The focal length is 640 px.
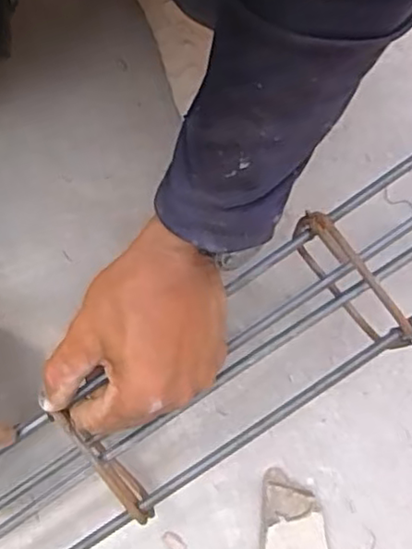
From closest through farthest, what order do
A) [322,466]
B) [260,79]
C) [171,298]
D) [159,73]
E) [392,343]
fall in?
[260,79], [171,298], [392,343], [322,466], [159,73]

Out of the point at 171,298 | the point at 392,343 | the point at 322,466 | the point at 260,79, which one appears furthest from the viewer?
the point at 322,466

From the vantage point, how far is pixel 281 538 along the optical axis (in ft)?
1.585

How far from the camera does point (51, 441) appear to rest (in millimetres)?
506

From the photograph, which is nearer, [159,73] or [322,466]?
[322,466]

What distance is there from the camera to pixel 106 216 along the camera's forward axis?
54.2cm

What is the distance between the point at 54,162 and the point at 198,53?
15.2cm

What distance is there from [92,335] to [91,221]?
0.639 feet

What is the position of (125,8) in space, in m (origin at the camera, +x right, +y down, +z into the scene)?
(-0.076, -0.247, 0.582)

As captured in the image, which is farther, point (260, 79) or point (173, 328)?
point (173, 328)

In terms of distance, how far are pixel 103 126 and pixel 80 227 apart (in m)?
0.094

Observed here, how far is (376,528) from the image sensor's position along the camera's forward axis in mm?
509

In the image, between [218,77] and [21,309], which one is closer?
[218,77]

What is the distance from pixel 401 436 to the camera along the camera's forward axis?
0.530 meters

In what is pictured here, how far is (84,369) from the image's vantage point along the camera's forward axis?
374 millimetres

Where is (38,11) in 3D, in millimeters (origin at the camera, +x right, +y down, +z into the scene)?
(-155, -242, 569)

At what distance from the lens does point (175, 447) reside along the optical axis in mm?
505

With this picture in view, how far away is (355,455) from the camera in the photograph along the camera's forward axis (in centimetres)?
52.0

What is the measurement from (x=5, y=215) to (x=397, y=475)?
377 millimetres

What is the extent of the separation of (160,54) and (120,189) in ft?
0.415

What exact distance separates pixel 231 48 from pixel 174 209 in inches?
3.31

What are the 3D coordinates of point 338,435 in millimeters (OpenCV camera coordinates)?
(100, 125, 521)

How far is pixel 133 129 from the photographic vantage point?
55.5 centimetres
